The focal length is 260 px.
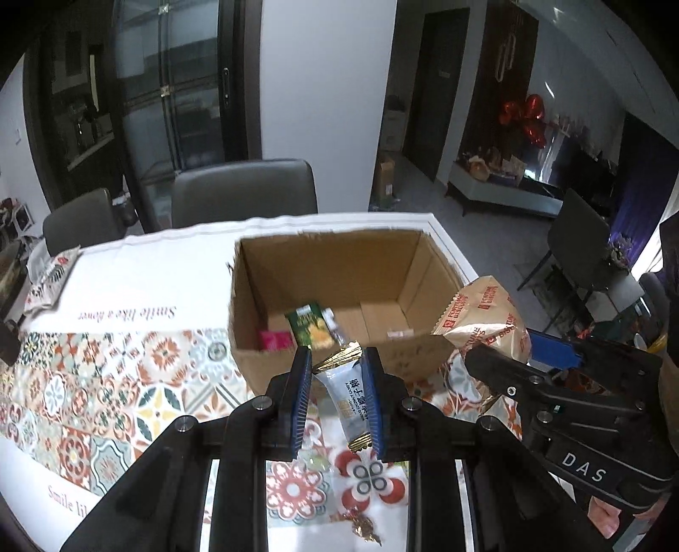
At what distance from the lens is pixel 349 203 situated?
4.769 ft

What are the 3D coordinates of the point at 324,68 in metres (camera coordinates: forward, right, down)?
(0.854, -0.053, -0.983)

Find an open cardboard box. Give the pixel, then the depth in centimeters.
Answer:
[410,355], 24.4 centimeters

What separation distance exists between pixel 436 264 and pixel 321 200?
1212mm

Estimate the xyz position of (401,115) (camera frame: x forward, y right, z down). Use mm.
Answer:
(2759, 845, -2242)

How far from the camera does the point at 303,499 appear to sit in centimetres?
22.6

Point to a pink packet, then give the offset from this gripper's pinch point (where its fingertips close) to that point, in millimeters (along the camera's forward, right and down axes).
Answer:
(274, 339), offset (182, -76, 28)

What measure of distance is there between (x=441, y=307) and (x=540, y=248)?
98.90 inches

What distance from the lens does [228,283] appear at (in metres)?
0.436

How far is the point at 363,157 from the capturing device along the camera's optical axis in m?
1.246

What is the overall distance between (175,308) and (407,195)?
2.261m

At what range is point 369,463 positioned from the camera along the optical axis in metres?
0.262

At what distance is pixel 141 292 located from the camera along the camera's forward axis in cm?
40.4

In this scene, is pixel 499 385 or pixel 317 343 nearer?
pixel 499 385

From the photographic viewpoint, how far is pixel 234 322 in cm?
20.9

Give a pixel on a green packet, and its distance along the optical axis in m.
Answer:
(312, 325), 0.353 m

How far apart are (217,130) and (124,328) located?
1161 mm

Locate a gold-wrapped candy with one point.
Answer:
[364, 528]

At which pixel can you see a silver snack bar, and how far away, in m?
(349, 392), 0.120 m

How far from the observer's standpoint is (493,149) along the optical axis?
76.06 inches

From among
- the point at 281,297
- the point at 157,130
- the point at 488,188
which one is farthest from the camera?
the point at 488,188

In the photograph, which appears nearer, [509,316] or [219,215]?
[509,316]
